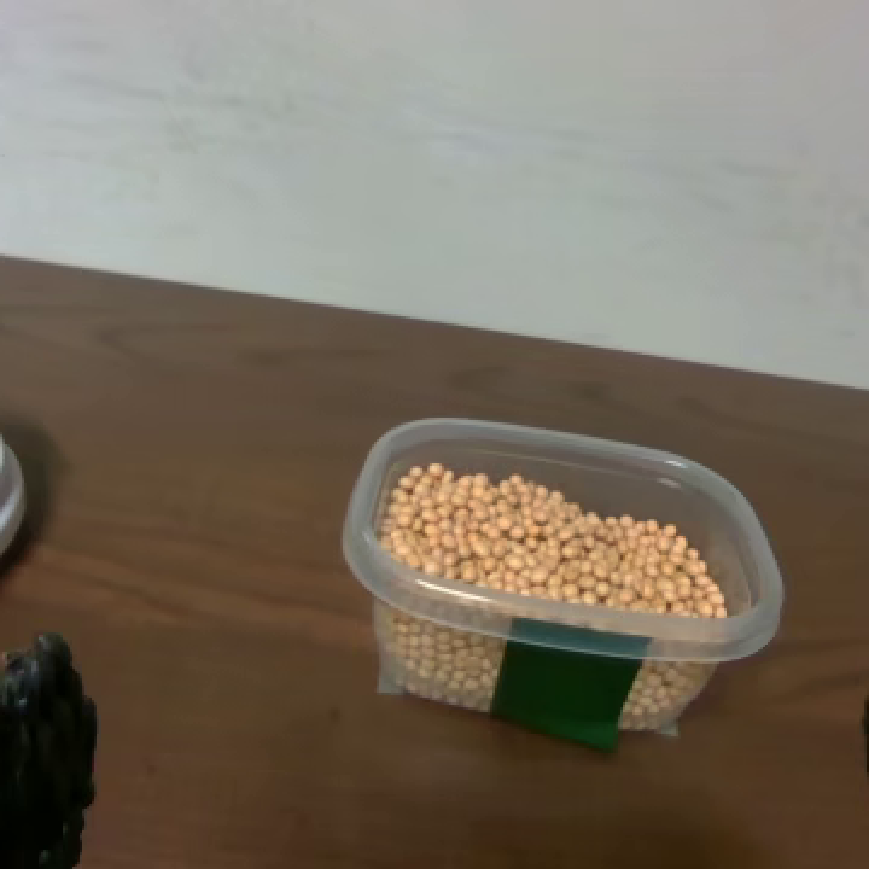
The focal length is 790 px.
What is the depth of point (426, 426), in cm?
33.6
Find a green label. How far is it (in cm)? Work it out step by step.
Pixel: (561, 689)
Endpoints: (502, 659), (625, 694)
Size in pixels = sqrt((625 - 502)^2 + (694 - 659)^2) = 128 px
Actual size: about 4.6 cm
Depth = focal length * actual size / size in pixels = 790 * 4.6 / 128 = 28.4 cm
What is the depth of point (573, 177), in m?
0.566
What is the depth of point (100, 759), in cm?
26.3
